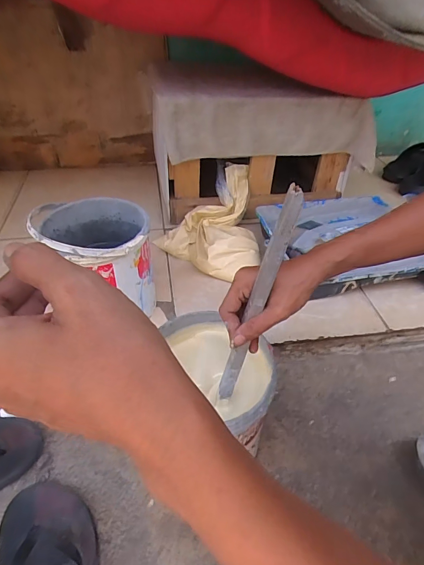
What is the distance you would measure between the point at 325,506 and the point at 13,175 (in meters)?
1.092

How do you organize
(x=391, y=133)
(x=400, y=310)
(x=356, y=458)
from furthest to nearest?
(x=391, y=133) → (x=400, y=310) → (x=356, y=458)

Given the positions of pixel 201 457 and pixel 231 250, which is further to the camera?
pixel 231 250

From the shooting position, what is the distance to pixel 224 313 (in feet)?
1.288

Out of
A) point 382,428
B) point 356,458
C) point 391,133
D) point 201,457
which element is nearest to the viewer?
point 201,457

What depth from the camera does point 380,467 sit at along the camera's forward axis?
1.794ft

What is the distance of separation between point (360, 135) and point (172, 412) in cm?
89.6

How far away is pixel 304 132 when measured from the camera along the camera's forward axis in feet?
2.636

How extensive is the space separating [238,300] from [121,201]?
364 millimetres

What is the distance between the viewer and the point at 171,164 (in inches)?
31.06

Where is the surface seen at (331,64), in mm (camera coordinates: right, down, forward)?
(223, -410, 678)

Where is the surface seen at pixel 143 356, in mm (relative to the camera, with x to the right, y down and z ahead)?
(-26, 29, 141)

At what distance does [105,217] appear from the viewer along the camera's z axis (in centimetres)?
66.5

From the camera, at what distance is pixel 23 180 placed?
981mm

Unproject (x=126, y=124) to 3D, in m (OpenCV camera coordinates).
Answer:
(-0.256, -0.475, 1.088)

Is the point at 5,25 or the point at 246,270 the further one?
the point at 5,25

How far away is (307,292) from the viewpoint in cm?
37.3

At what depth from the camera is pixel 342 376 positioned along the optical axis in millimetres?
675

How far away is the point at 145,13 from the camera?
1.824ft

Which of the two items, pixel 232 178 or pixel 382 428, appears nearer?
pixel 382 428

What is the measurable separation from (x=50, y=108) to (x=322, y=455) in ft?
3.479

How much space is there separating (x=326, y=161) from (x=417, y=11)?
12.95 inches

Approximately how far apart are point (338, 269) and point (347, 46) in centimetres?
49.3
